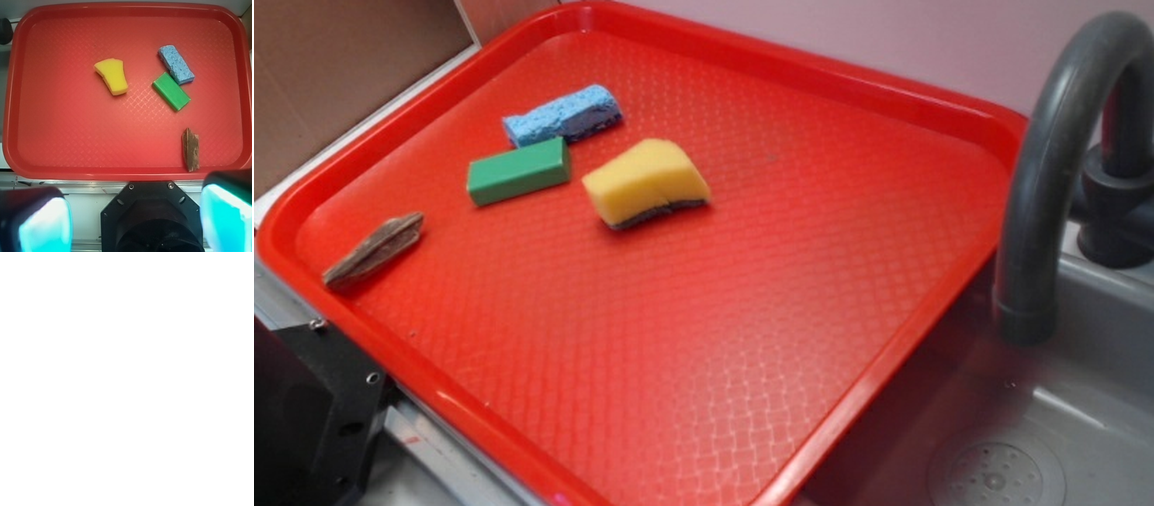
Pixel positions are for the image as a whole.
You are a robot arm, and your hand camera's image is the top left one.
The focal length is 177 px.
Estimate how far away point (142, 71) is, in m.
0.295
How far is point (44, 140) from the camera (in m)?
0.279
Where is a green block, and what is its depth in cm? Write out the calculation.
Location: (171, 91)
Edge pixels: (158, 78), (184, 106)
Size in the image = √((184 − 158)² + (106 − 78)²) = 38 px
Physical size ≈ 6.1 cm
Depth = focal length × physical size ÷ size in the image = 177 × 6.1 ÷ 38 = 28.4 cm
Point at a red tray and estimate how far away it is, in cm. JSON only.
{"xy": [130, 139], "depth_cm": 28.4}
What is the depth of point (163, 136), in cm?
28.6
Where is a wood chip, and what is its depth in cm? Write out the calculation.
Location: (191, 149)
Edge pixels: (190, 129), (191, 171)
Size in the image = √((191 − 190)² + (171 − 129)²) = 42 px
Physical size ≈ 6.5 cm
Depth = focal length × physical size ÷ size in the image = 177 × 6.5 ÷ 42 = 27.4 cm
